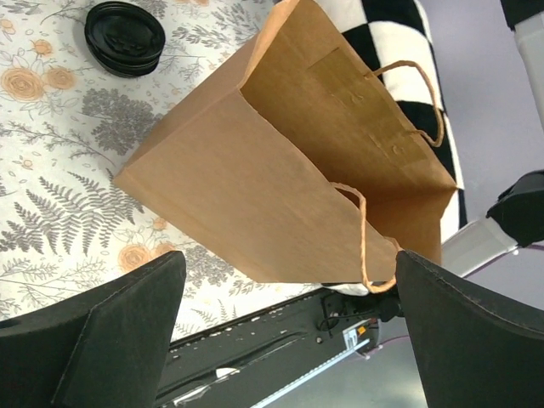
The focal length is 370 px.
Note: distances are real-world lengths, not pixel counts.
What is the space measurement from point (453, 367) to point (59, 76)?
20.47 inches

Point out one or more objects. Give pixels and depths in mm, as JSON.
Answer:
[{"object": "bag", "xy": [274, 162], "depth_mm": 277}]

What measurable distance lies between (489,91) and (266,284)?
0.62 meters

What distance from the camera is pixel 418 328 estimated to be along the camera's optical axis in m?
0.12

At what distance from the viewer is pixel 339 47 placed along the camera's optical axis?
0.32 metres

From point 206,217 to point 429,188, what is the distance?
26.1 cm

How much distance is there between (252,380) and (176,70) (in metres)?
0.48

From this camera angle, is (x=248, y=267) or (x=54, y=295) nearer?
(x=54, y=295)

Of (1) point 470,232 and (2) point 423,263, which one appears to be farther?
(1) point 470,232

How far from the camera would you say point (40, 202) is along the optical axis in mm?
425

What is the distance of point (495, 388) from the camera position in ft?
0.24

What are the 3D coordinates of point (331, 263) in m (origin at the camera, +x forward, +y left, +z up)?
(0.392, -0.065, -0.065)

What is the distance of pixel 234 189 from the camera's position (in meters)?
0.34

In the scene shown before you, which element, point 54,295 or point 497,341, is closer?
point 497,341

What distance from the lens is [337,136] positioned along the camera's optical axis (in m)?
0.41

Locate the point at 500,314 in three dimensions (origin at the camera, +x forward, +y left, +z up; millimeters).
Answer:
(76, -50, -24)

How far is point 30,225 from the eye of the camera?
41.5 cm

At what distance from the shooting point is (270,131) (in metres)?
0.25
